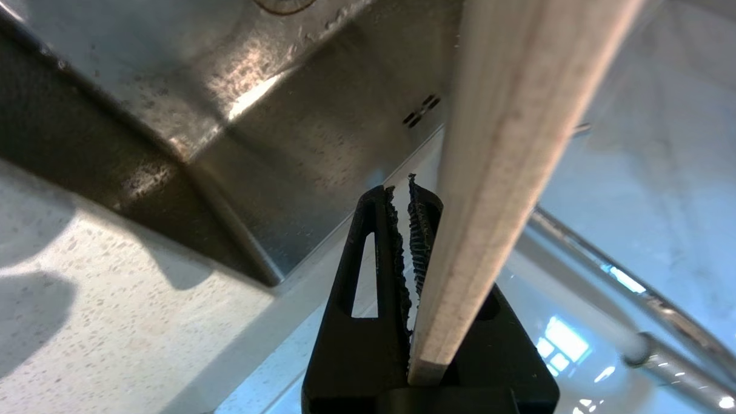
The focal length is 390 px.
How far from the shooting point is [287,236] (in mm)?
415

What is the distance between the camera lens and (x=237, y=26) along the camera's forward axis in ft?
1.34

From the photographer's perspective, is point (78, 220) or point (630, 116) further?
point (630, 116)

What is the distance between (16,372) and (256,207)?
0.25m

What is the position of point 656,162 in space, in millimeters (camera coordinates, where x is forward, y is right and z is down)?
(478, 354, -55)

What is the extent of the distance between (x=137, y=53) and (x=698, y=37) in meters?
0.70

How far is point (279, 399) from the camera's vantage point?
438 mm

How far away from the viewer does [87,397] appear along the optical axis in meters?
0.26

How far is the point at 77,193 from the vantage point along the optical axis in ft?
0.60

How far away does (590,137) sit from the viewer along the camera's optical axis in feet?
1.65

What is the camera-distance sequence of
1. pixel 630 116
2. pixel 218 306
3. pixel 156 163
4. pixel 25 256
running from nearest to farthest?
pixel 25 256 → pixel 218 306 → pixel 156 163 → pixel 630 116

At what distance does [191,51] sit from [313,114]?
0.14 m

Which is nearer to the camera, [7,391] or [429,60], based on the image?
[7,391]

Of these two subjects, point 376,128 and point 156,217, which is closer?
point 156,217

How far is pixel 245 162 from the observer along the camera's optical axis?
45.4 centimetres

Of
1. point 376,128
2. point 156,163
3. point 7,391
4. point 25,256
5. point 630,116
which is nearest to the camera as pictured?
point 25,256

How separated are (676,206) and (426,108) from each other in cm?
31.5

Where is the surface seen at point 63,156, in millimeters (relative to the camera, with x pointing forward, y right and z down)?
(213, -170, -28)

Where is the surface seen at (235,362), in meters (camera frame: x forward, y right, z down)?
(0.397, -0.138, 0.161)

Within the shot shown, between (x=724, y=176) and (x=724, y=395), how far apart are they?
35.5cm

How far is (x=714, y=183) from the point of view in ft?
1.50

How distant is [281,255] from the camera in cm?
40.7

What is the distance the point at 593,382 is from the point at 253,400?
36.8cm
